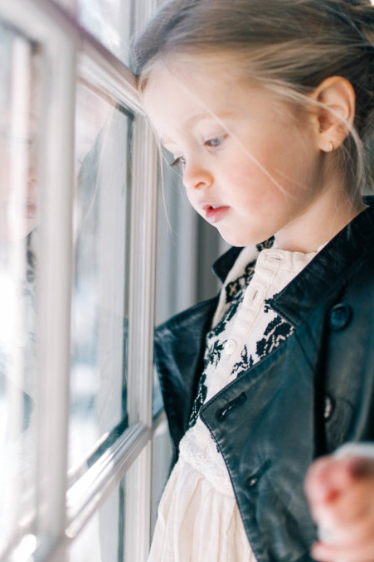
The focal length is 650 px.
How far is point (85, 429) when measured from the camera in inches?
28.0

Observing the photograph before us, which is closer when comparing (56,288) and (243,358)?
(56,288)

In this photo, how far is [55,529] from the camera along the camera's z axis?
1.73 feet

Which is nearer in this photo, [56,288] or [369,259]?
[56,288]

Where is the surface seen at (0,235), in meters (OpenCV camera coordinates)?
(-0.14, -0.03, 0.48)

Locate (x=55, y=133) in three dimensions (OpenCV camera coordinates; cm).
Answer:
(-10, -12, 51)

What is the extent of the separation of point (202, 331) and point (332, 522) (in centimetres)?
44

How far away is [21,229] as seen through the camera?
51 centimetres

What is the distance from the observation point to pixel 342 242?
67 cm

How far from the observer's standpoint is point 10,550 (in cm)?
49

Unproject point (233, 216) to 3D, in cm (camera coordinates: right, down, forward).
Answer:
(5, -7, 69)

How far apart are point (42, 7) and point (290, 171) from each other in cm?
31

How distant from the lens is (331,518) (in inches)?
16.4

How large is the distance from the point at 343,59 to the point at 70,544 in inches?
21.2

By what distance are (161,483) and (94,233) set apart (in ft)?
1.70

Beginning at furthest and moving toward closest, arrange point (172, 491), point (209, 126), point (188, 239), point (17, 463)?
point (188, 239)
point (172, 491)
point (209, 126)
point (17, 463)

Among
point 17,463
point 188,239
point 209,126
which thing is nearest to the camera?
point 17,463

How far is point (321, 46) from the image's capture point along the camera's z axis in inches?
25.5

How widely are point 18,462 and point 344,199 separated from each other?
1.44 ft

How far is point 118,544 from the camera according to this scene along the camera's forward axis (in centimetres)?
85

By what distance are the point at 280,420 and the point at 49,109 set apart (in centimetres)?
36

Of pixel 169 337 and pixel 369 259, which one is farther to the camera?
pixel 169 337

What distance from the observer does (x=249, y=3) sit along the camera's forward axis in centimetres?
64
